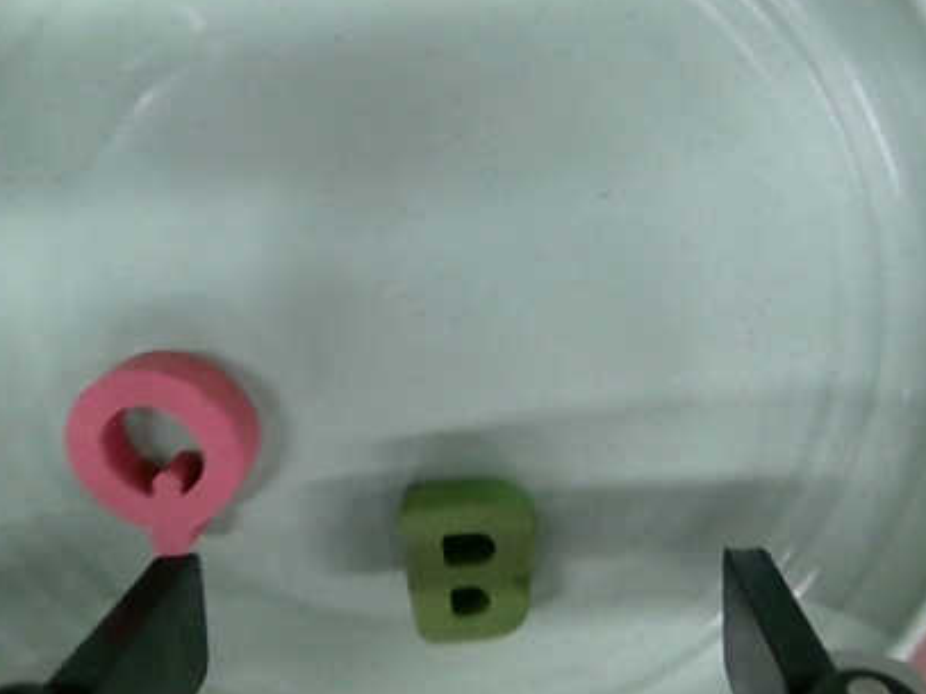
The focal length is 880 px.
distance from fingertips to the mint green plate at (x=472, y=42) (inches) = 3.8
